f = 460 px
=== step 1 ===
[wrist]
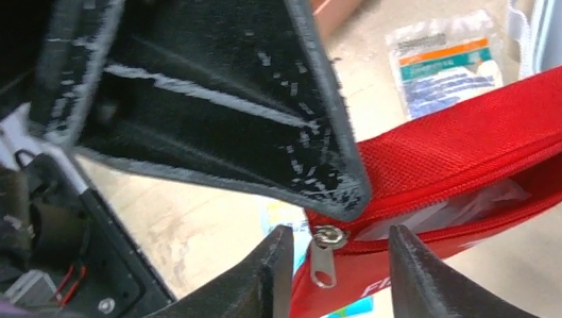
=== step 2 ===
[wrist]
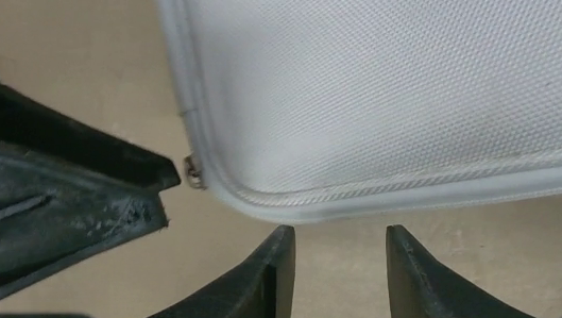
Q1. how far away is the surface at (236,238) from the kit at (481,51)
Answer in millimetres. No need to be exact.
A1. 214

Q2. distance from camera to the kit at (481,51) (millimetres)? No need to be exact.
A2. 129

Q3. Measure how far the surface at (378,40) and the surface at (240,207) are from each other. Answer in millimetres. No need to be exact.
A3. 80

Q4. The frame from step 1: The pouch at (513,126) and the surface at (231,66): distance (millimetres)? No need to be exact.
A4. 93

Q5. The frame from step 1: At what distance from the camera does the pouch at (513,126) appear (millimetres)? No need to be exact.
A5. 142

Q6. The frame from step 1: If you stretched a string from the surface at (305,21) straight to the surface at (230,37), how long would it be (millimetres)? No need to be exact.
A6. 18

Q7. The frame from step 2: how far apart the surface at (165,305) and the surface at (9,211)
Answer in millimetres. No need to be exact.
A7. 226

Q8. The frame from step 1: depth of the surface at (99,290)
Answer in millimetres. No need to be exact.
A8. 459

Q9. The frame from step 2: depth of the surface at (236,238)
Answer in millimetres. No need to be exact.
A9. 307

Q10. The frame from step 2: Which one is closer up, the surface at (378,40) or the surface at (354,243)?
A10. surface at (378,40)

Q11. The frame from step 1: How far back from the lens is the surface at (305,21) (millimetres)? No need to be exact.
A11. 103

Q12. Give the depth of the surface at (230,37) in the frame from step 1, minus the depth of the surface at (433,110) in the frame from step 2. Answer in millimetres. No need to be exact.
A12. -29

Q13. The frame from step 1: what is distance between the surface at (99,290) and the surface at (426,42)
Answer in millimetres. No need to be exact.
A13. 385

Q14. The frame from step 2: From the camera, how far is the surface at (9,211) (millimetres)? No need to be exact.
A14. 150

